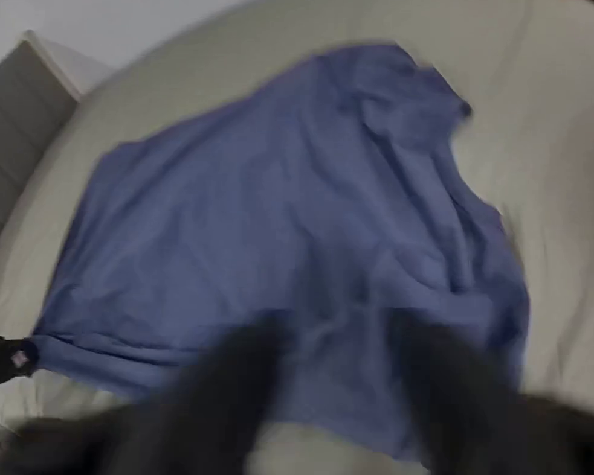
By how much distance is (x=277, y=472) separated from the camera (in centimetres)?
23.2

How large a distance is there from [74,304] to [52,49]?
119.9cm

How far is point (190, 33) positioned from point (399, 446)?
45.08 inches

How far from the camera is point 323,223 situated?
32.3 centimetres

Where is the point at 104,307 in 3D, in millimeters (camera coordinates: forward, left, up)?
(393, 242, -97)

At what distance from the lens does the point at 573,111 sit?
10.30 inches

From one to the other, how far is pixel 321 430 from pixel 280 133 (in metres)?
0.327

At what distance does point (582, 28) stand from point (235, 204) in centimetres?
54.1

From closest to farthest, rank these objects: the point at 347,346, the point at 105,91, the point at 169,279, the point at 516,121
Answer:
the point at 347,346
the point at 516,121
the point at 169,279
the point at 105,91

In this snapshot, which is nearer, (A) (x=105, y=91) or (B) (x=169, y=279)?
(B) (x=169, y=279)

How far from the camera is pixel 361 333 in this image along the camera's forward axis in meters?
0.249

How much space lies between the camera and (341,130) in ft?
1.192

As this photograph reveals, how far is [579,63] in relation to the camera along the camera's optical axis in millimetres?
283

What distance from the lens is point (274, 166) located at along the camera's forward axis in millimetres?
392

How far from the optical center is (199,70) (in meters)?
0.690

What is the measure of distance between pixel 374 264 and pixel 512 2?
0.508 m

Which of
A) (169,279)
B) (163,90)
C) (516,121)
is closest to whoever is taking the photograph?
(516,121)

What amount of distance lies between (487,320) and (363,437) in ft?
0.393

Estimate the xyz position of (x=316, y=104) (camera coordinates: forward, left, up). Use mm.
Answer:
(404, -23, 165)

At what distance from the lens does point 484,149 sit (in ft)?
0.961

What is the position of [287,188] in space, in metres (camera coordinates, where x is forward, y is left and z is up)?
(0.365, 0.011, 0.052)

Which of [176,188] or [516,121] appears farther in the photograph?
[176,188]

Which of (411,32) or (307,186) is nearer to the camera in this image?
(307,186)
